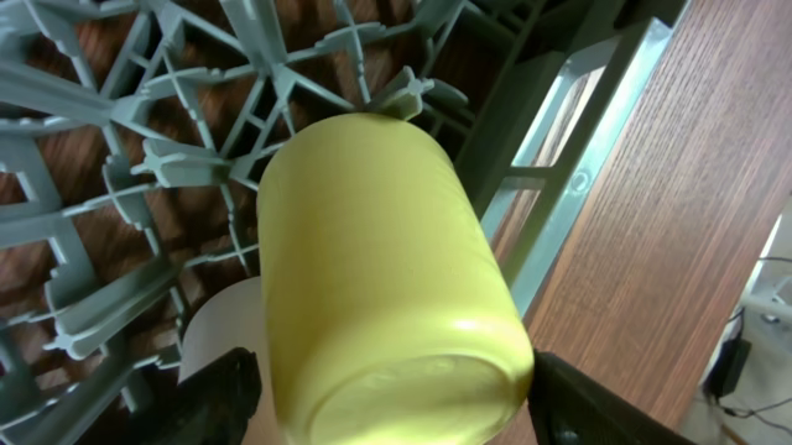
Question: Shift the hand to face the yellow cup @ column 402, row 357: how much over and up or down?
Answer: right by 2 mm, up by 16 mm

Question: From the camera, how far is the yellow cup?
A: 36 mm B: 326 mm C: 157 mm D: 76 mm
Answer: D: 76 mm

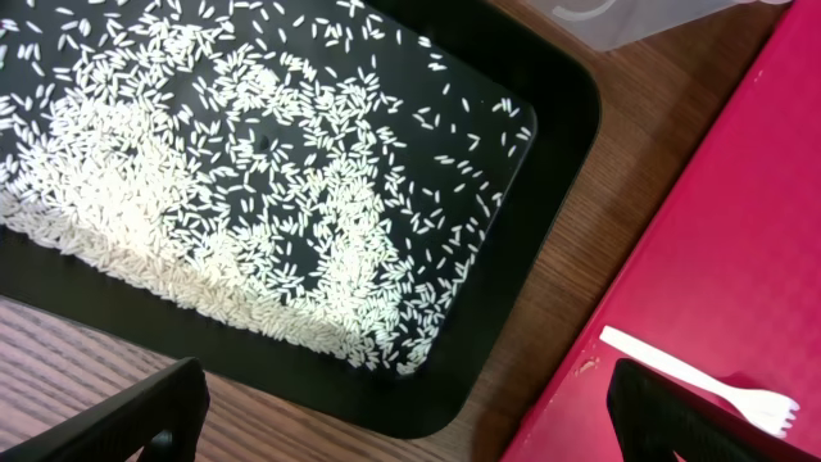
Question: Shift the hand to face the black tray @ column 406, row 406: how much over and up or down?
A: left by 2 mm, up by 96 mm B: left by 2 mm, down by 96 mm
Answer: B: left by 2 mm, down by 96 mm

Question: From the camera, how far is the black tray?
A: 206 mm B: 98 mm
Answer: A: 206 mm

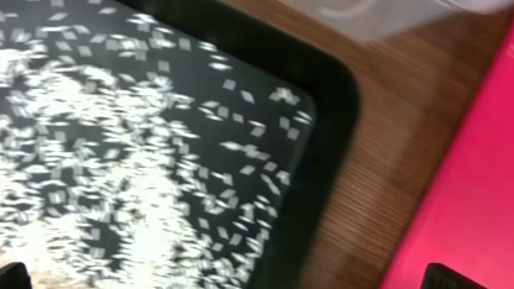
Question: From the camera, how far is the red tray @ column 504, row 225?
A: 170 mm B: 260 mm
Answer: B: 260 mm

